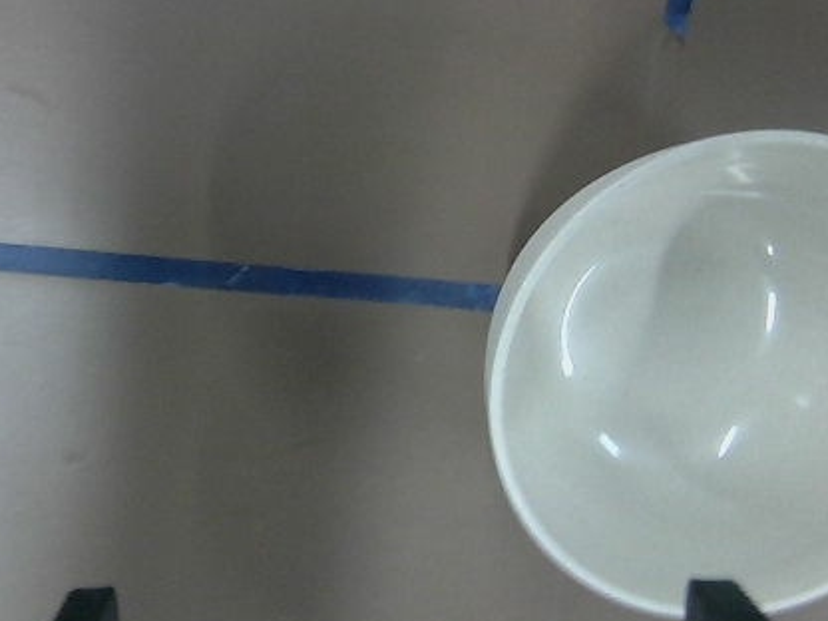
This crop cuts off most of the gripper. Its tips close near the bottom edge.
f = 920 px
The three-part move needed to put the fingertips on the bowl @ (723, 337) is 5.1 inches right, 0.6 inches up and 6.9 inches forward.
